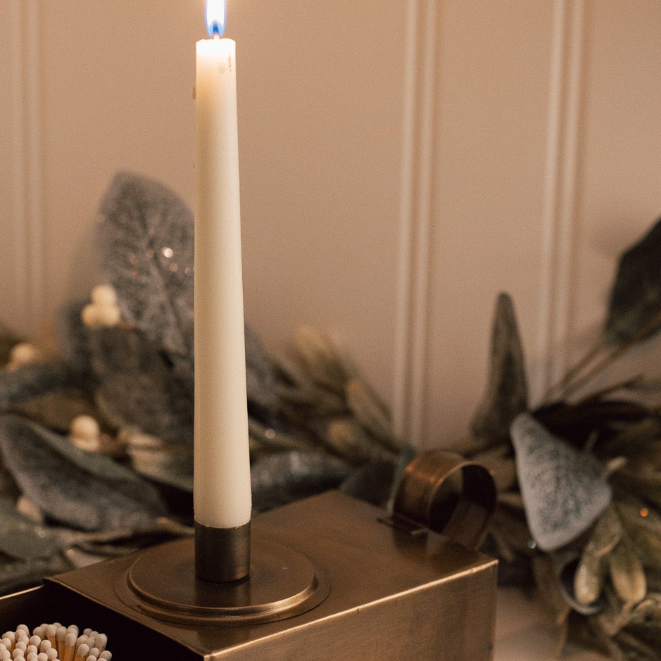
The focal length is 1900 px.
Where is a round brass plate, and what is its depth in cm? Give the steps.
Location: (222, 601)
Opposite edges: (118, 585), (327, 586)
Span in the image = sqrt((327 - 118)^2 + (586 - 585)^2) = 209 px
Physical span ≈ 7.3 cm
Depth = focal length * physical span / span in the image = 1900 * 7.3 / 209 = 66.4 cm
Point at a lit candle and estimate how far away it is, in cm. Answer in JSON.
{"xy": [221, 310], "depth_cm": 64.5}
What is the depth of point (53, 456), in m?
0.829
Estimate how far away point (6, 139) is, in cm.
94.0
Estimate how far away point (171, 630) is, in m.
0.642
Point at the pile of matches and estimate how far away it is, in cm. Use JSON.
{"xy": [52, 657], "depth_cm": 64.5}
